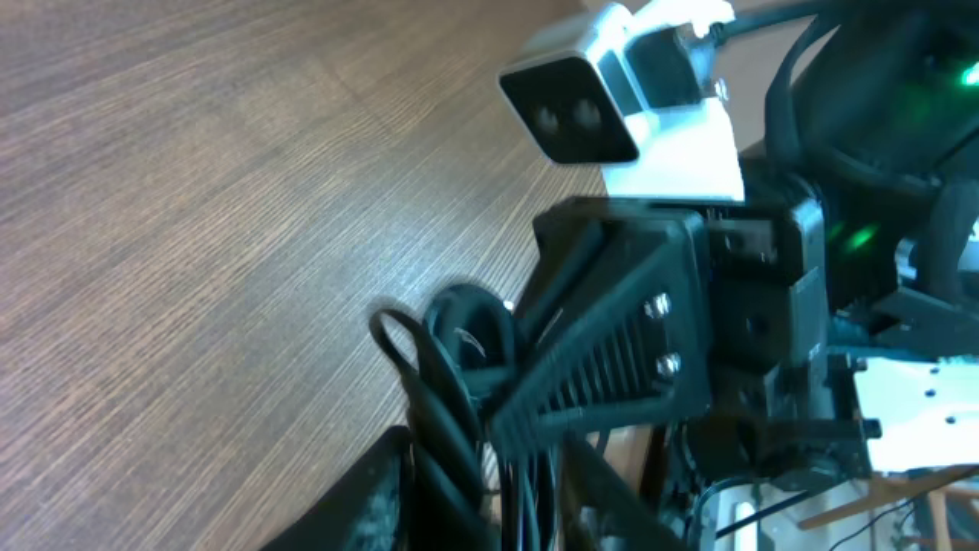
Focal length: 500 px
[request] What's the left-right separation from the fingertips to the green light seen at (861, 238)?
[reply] Right by 13.0 cm.
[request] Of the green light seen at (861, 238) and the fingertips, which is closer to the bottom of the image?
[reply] The fingertips.
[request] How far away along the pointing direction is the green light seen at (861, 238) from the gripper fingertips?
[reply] 8.9 cm.
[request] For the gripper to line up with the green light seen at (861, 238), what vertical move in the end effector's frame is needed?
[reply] Up by 0.9 cm.
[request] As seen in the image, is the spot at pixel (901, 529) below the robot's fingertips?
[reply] Yes.
